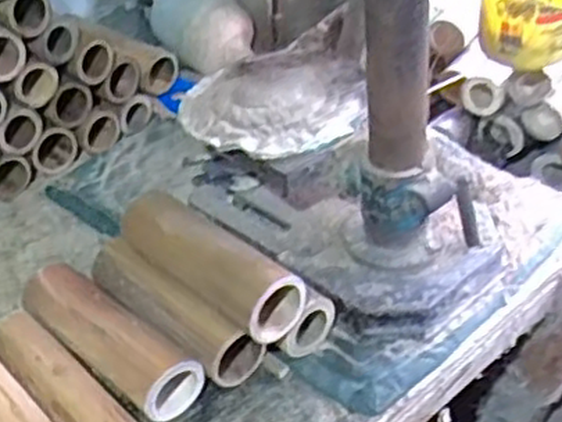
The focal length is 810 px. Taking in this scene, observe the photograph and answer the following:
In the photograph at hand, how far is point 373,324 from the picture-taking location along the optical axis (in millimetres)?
681

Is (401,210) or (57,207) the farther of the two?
(57,207)

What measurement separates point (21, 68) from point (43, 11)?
63 millimetres

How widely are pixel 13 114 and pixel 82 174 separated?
0.11 m

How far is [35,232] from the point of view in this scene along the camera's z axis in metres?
0.85

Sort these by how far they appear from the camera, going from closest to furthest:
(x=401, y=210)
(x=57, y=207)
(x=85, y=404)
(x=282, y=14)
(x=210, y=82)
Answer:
(x=85, y=404), (x=401, y=210), (x=210, y=82), (x=57, y=207), (x=282, y=14)

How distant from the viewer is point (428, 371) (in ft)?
2.19

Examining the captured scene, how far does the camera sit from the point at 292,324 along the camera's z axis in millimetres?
648

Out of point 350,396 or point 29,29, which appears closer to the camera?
point 350,396

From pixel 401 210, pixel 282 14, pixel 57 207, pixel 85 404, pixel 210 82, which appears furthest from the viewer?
pixel 282 14

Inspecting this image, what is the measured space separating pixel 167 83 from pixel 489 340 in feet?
1.70

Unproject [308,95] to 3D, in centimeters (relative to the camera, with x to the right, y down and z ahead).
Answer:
(2.4, -10.4, 74.1)

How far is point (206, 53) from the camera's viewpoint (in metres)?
0.99

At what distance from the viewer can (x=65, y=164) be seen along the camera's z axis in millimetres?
949

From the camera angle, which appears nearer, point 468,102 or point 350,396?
point 350,396

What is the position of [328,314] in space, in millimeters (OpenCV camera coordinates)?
(40, 87, 685)

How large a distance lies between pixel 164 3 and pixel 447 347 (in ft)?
1.92

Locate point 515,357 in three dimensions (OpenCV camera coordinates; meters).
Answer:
(0.242, 0.153, 0.855)

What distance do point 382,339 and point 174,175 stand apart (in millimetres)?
335

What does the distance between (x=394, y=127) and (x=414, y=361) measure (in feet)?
0.64

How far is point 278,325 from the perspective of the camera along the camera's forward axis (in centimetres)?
64.0

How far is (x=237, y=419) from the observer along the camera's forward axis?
25.37 inches

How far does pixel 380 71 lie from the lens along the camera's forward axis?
616 millimetres
